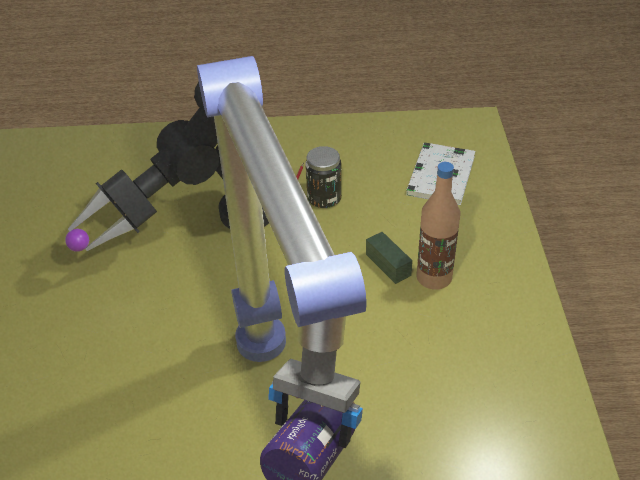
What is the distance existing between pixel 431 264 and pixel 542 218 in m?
1.46

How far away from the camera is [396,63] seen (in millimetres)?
3733

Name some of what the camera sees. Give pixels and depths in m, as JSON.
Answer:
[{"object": "ball", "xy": [77, 240], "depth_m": 1.633}, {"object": "book", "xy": [428, 170], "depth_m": 1.944}]

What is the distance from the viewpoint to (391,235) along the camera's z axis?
1.81 meters

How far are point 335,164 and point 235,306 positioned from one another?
463 mm

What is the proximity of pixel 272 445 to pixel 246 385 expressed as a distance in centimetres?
55.1

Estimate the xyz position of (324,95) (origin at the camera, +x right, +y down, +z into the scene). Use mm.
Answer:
(20, -638, 3567)

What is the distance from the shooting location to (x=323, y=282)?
36.50 inches

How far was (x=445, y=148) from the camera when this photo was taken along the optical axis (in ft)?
6.57

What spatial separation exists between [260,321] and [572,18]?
121.18 inches

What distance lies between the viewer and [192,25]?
4.03 meters

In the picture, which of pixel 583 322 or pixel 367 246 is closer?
pixel 367 246

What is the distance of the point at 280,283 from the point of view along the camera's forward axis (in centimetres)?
171.8

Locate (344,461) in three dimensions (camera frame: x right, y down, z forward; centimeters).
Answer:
(4.3, 38.8, 141.4)

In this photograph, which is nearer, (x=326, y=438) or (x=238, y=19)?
(x=326, y=438)

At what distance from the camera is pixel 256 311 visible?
148.7 centimetres

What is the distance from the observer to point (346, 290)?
93.0 centimetres
